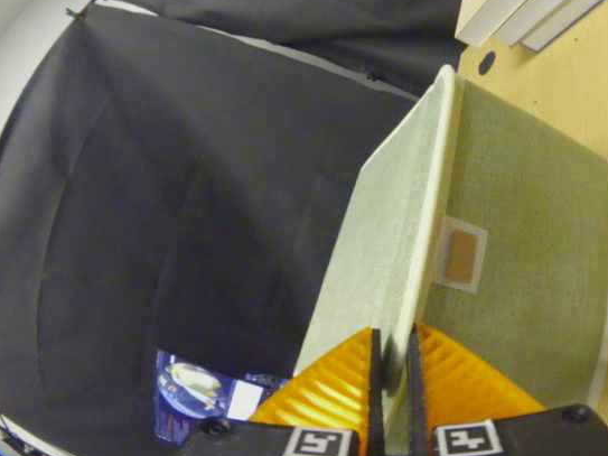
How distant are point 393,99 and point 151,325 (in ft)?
3.421

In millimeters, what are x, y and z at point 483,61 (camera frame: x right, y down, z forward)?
(340, -372, 569)

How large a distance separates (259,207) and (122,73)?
673mm

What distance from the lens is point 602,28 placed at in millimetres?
241

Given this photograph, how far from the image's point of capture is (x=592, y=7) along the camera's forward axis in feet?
0.819

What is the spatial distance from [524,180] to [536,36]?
35.7cm

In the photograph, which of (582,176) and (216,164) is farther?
(216,164)

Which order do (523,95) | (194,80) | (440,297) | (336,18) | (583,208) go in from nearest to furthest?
(440,297)
(583,208)
(523,95)
(336,18)
(194,80)

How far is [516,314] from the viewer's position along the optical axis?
158 millimetres

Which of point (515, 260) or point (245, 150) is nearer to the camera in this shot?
point (515, 260)

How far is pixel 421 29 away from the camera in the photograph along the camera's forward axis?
71.7 centimetres

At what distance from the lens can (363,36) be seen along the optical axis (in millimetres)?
815

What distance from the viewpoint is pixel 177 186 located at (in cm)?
96.3

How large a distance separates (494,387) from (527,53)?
0.560 meters

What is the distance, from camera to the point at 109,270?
0.966 m

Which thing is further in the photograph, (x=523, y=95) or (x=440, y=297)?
(x=523, y=95)

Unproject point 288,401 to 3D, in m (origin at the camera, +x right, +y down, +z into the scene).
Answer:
(-0.008, 0.060, 0.097)

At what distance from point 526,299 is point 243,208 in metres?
0.860

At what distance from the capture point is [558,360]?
161mm

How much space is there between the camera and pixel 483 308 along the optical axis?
15.4 centimetres

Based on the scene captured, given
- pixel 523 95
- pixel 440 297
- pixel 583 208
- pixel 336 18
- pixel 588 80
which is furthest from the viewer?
pixel 336 18

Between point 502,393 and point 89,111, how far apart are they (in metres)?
1.236

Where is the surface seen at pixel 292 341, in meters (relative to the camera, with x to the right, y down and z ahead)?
(-0.046, 0.376, 1.004)
